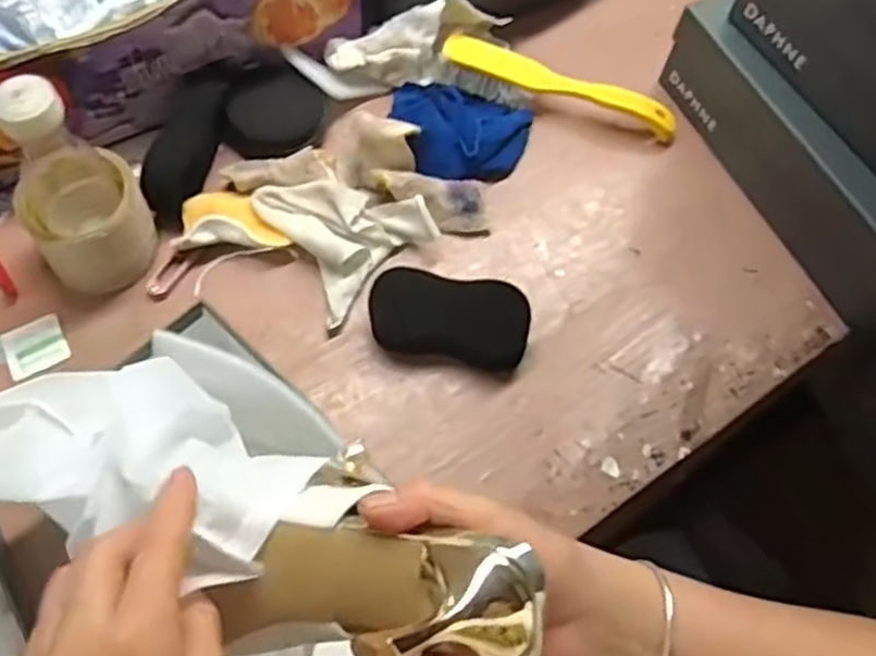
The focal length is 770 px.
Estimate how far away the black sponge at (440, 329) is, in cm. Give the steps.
Opposite edges: (368, 306), (529, 334)
Actual size: about 13.0 cm
Apparent size = sqrt((529 - 368)^2 + (334 - 306)^2) = 163 px
Distance = focal length * actual size / apparent size = 770 * 13.0 / 163 = 61.4 cm
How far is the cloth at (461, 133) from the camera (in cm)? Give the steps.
Opposite edges: (390, 115), (526, 149)
Actual size: about 12.9 cm
Apparent size = sqrt((526 - 390)^2 + (149 - 115)^2) = 140 px
Distance = focal length * actual size / apparent size = 770 * 12.9 / 140 = 71.0 cm
